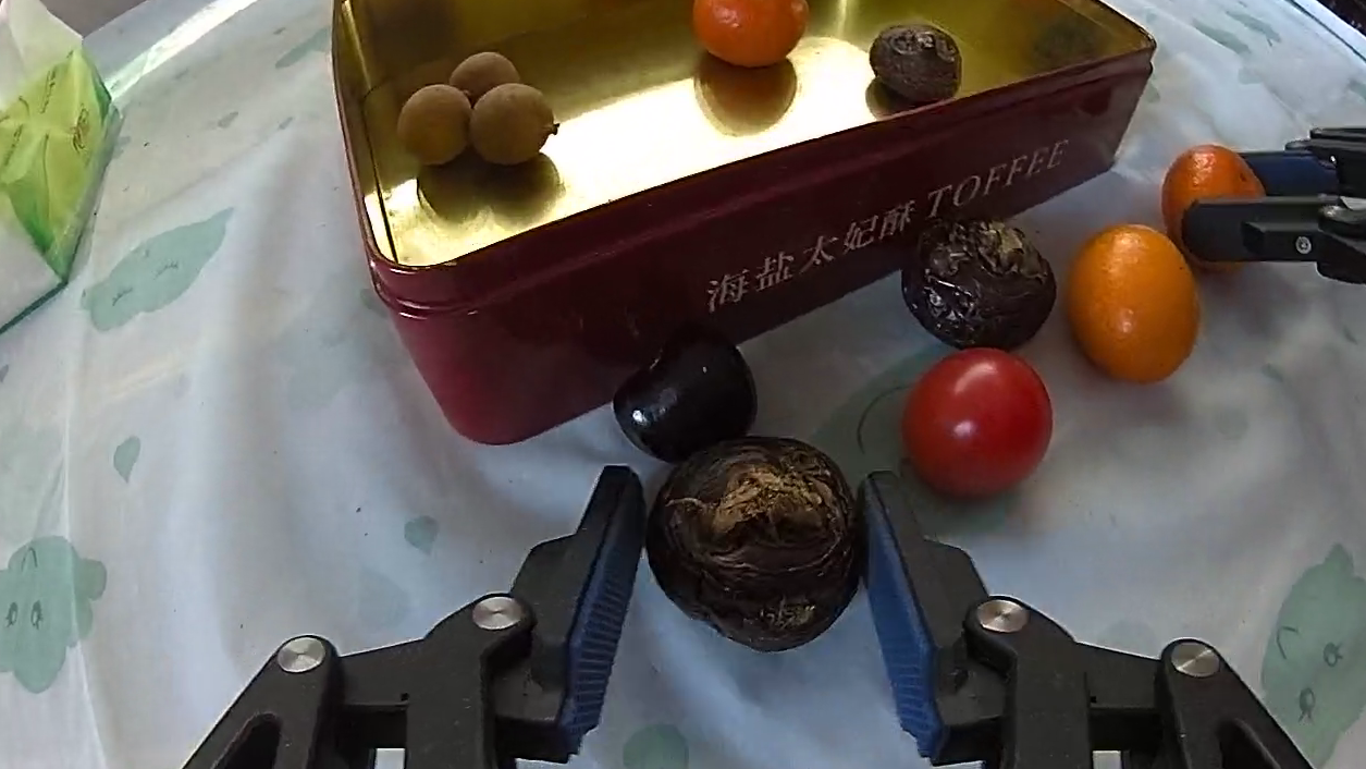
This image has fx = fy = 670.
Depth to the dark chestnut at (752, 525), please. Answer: 102 mm.
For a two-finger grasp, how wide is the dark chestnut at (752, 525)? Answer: 37 mm.
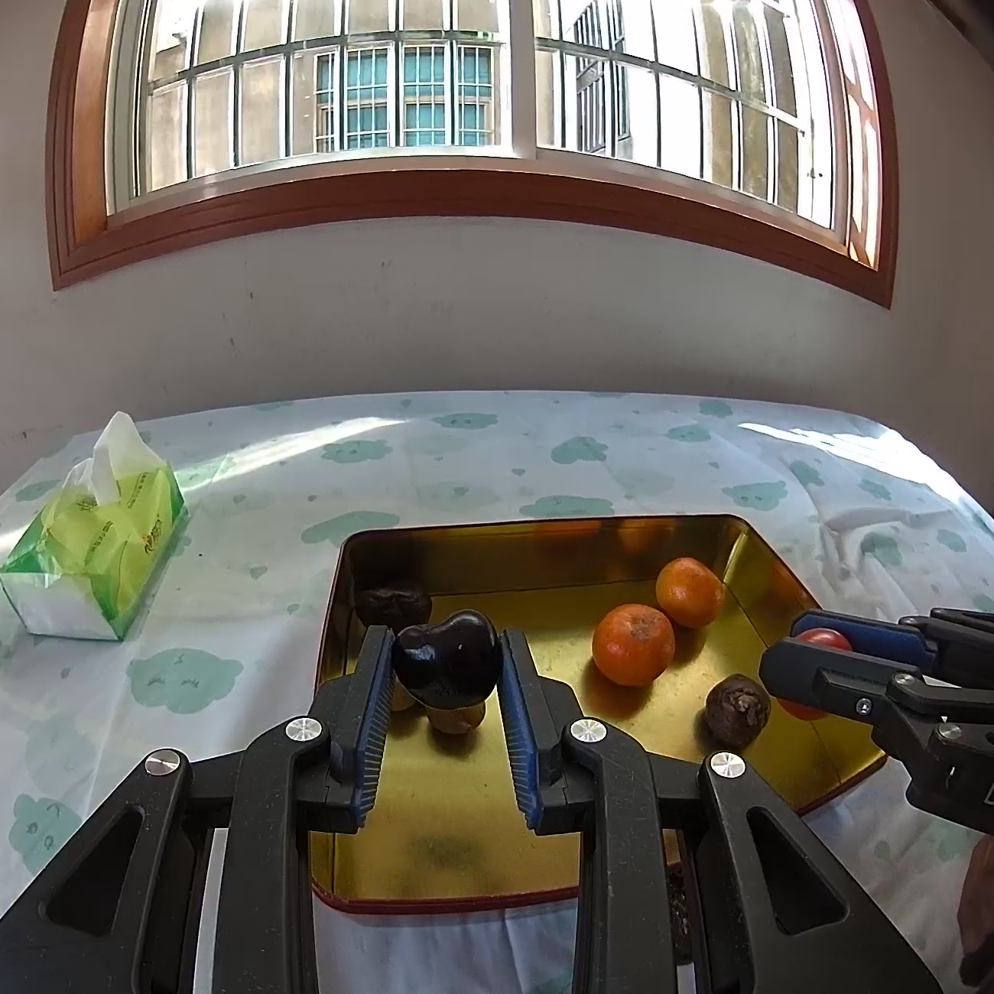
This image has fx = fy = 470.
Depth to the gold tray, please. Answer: 152 mm.
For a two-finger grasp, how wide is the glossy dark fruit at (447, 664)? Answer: 26 mm.
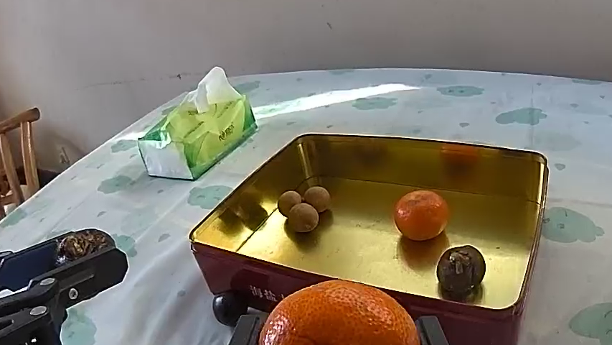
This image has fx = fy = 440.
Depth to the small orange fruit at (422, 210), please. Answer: 328 mm.
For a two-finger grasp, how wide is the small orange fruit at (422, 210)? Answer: 43 mm.
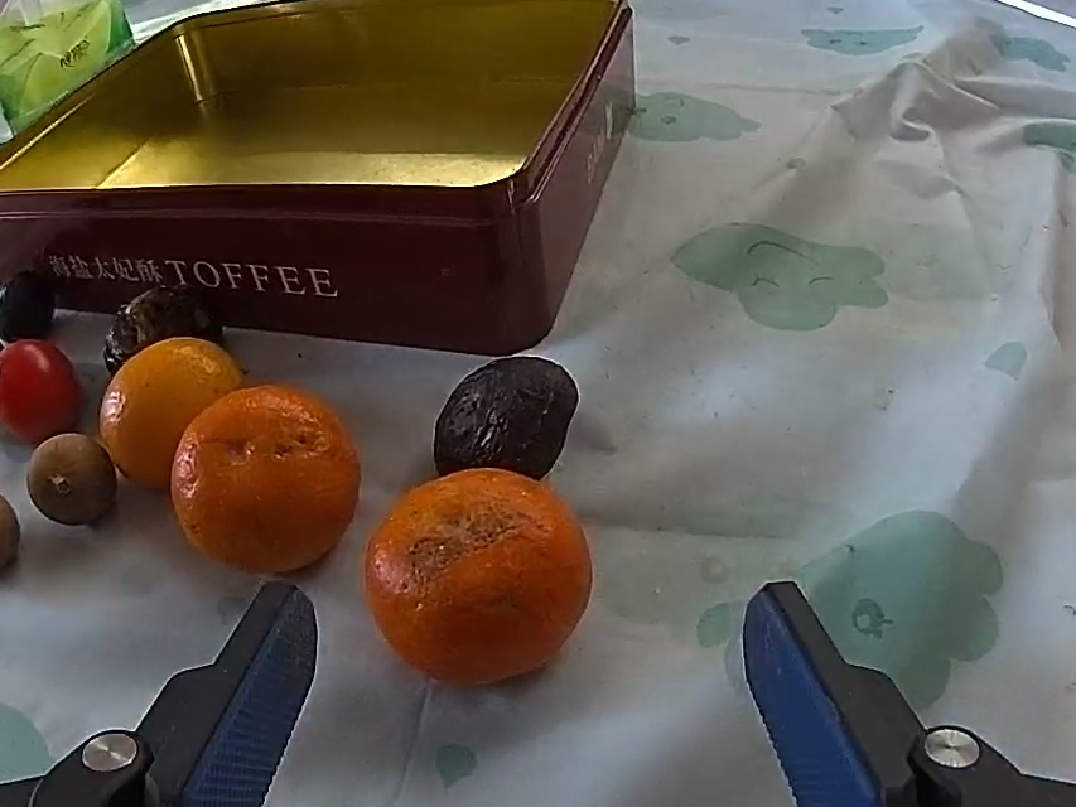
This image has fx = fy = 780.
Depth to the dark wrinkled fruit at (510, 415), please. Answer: 162 mm.
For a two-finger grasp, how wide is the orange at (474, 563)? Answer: 41 mm.
